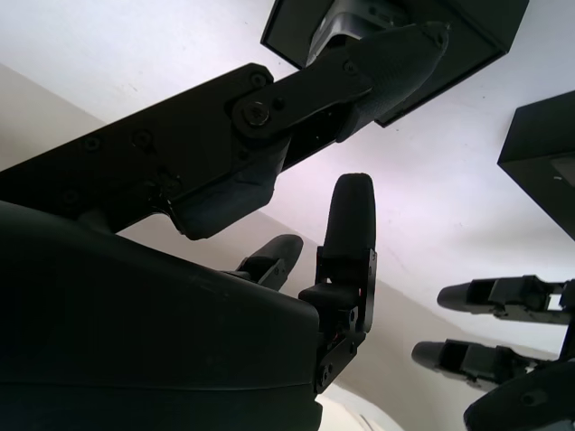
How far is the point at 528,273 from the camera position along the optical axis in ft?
1.25

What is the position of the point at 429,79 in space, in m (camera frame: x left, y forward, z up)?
(-0.066, 0.162, 0.063)

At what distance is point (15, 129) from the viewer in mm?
664

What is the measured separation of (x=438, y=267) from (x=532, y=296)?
236 millimetres

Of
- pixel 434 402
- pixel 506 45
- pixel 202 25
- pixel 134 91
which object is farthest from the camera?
pixel 434 402

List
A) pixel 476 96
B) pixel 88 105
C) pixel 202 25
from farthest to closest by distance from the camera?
pixel 88 105, pixel 202 25, pixel 476 96

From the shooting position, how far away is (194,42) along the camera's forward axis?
283 mm

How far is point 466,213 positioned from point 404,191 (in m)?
0.06

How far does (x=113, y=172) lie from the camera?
0.07 metres

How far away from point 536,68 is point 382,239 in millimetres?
338

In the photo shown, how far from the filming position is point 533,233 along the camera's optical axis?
0.31 meters

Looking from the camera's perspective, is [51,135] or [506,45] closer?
[506,45]

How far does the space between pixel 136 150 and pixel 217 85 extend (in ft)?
0.08

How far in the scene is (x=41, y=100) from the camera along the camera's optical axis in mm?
640

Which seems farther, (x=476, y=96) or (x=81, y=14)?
(x=81, y=14)

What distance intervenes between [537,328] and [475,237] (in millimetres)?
304

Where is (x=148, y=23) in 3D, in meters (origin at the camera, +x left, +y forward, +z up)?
(0.113, 0.290, 0.156)

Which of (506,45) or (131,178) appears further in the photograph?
(506,45)

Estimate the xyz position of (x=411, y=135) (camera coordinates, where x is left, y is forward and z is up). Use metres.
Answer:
(-0.093, 0.263, 0.060)

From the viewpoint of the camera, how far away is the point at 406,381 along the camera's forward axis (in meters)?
0.89

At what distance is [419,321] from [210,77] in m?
0.78

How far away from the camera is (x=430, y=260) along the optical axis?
0.48 m

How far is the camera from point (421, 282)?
58.9cm
